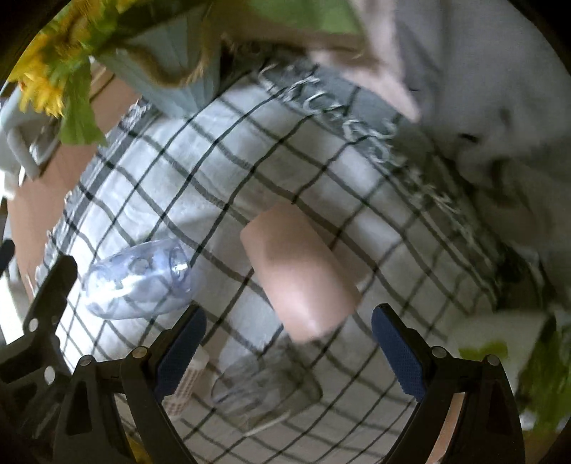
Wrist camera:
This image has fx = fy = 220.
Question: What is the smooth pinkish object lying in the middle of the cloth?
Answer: A pink cup

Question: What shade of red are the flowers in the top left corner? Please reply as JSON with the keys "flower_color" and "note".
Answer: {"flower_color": "yellow", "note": "The flowers in the top left corner are yellow, not red."}

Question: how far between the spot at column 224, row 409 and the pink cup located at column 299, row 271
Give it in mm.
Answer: roughly 201 millimetres

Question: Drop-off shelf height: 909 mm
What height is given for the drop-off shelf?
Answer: The drop-off shelf height is given as 909 mm.

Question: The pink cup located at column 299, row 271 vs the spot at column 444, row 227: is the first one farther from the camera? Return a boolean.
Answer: false

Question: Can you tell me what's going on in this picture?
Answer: A black gripper is held over a white cloth with dark crossing lines, where several cup-like items lie near some flowers and greenery.

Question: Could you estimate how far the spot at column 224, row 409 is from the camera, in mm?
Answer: roughly 204 millimetres

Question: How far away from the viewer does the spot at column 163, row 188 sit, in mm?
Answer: roughly 219 millimetres

